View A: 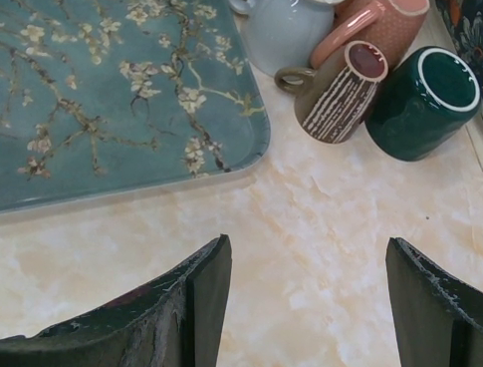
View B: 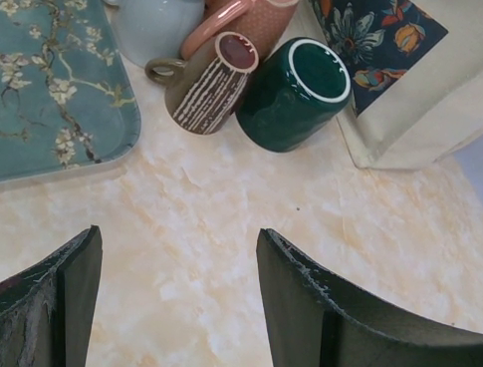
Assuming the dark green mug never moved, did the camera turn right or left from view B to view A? left
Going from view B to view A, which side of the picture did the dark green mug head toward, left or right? right
